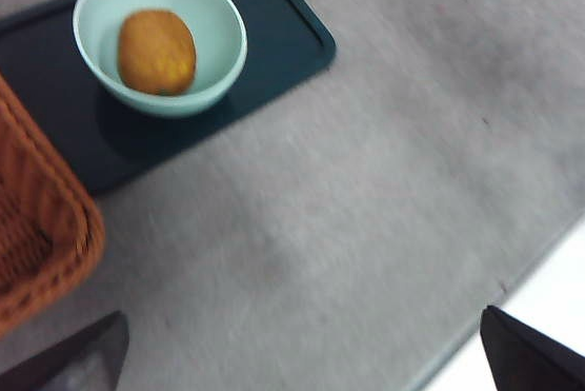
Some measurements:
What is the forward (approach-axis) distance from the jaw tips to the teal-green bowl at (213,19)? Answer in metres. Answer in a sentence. The approach-axis offset between the TCP and the teal-green bowl at (213,19) is 0.316 metres.
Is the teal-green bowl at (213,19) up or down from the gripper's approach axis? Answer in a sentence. In the tool frame, pointing straight at the teal-green bowl at (213,19) requires the gripper to move up.
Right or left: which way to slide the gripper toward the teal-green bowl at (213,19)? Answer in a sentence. For alignment with the teal-green bowl at (213,19), the direction of travel is left.
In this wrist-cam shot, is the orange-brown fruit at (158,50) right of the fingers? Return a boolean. false
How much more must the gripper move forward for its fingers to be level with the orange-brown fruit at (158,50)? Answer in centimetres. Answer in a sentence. Depth-wise, along the approach, the orange-brown fruit at (158,50) lies in front of the fingers by 26.8 centimetres.
